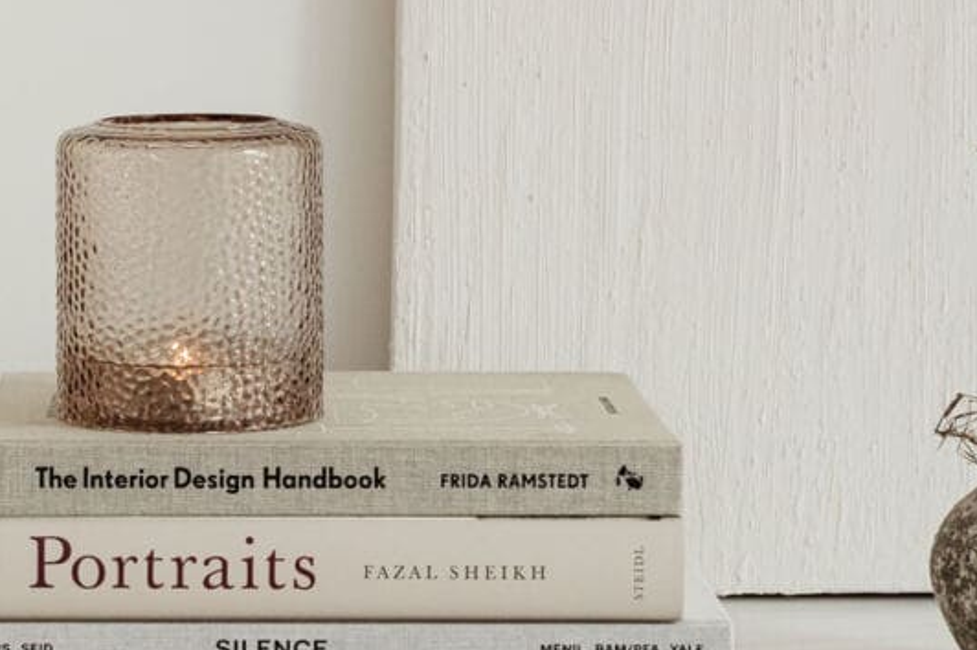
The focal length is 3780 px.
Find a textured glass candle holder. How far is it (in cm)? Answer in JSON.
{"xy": [191, 272], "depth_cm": 130.1}
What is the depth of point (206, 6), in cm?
148.8
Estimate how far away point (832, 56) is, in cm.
146.5
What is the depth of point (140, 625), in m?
1.252
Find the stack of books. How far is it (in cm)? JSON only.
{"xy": [327, 586], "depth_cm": 125.5}
